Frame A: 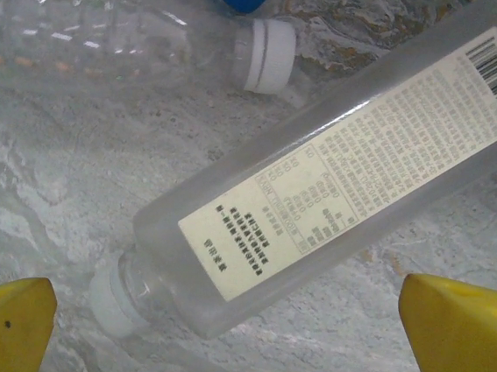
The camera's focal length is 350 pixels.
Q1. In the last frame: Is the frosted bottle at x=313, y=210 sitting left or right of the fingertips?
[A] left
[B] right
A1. B

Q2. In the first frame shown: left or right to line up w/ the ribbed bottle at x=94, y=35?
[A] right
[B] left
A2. B

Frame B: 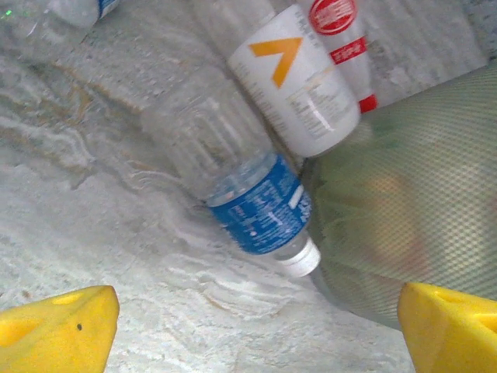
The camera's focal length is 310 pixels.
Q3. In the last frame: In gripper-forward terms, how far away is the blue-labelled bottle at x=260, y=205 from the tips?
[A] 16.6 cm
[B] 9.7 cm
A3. B

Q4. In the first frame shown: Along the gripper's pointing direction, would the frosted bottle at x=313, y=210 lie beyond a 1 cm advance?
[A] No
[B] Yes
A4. B

